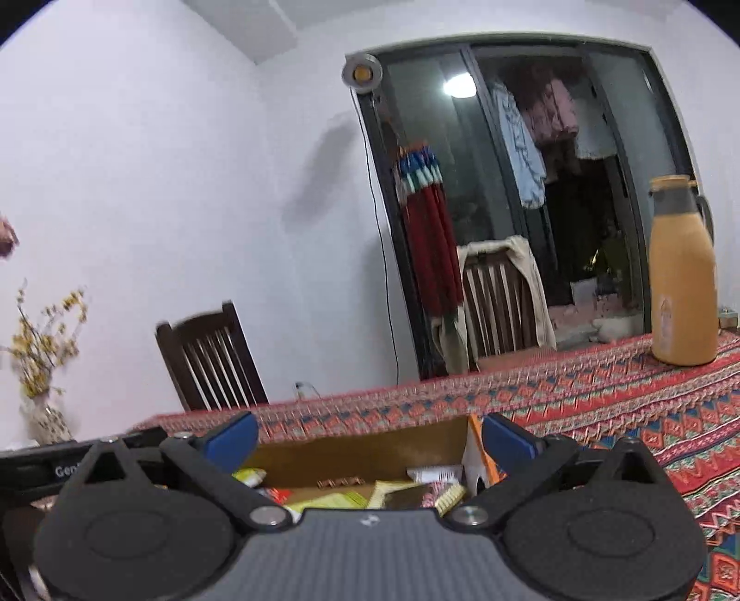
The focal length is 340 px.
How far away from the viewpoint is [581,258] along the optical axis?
10.340 ft

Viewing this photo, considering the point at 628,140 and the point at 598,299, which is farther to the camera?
the point at 598,299

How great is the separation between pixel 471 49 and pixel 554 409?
2350 millimetres

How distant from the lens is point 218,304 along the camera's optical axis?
1203 mm

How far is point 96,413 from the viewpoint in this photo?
0.60m

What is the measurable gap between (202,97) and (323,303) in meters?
1.31

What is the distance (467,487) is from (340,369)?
1.71m

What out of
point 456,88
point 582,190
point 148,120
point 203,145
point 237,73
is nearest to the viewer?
point 148,120

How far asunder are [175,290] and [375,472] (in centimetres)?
91.5

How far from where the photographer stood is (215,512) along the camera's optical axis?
0.172 ft

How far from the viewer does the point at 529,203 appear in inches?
83.84

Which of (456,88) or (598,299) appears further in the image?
(598,299)

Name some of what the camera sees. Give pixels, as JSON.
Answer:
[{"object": "tan thermos jug", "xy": [682, 273]}, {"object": "gold-edged snack bag", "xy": [407, 497]}]

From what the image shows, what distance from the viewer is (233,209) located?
1380 millimetres

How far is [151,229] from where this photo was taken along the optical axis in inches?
34.33

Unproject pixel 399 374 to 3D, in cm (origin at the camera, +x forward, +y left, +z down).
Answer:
(200.5, -16.5, 23.6)

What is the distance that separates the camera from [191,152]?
3.564 ft

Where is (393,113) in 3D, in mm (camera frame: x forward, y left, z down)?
(1809, -135, -1361)
